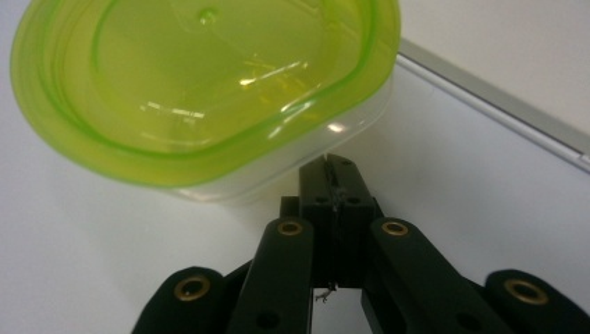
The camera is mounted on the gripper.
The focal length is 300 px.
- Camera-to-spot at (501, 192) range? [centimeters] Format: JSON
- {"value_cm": 11.9}
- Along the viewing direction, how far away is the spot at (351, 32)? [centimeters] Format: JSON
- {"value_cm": 15.4}
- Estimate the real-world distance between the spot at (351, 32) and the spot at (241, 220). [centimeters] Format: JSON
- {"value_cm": 10.8}
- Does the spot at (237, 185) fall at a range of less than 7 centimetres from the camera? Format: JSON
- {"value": false}
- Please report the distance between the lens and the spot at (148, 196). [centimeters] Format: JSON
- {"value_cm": 12.7}
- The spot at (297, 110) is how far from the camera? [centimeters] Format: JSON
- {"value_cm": 12.9}
